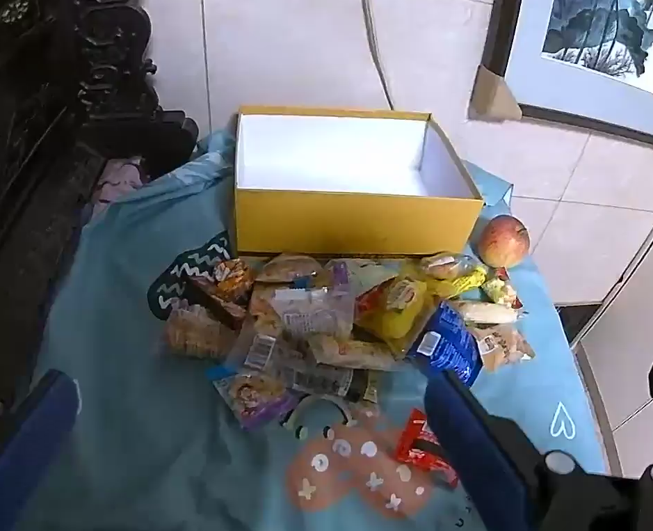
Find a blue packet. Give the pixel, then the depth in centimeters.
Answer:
(448,344), 46.2 centimeters

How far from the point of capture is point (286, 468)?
0.393 metres

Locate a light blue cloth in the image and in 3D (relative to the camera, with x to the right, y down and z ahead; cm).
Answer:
(166,477), at (-14.7, 20.9, 36.1)

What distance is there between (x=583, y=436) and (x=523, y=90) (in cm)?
57.0

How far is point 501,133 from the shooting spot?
781 mm

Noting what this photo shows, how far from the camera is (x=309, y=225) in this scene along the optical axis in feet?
1.761

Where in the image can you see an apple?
(503, 241)

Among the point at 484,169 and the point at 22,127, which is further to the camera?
the point at 484,169

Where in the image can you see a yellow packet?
(396, 306)

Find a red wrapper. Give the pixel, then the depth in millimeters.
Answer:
[420, 445], 414 millimeters

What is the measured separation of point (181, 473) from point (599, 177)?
1.046m

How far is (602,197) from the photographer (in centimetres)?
92.9

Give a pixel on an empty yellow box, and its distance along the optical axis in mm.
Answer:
(357, 219), 538 mm

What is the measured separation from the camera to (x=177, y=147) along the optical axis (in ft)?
2.117

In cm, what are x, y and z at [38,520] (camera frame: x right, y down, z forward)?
(-26.2, 25.5, 28.8)

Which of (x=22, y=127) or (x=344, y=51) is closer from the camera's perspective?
(x=22, y=127)

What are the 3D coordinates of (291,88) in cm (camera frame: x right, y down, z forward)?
(-5.1, -29.8, 67.8)

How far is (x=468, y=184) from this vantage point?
1.886ft

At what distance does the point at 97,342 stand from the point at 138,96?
0.374 m

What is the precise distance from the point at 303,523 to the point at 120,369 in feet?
0.865

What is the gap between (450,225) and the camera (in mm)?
565

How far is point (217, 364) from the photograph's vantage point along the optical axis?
462mm

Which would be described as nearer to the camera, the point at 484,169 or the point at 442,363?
the point at 442,363
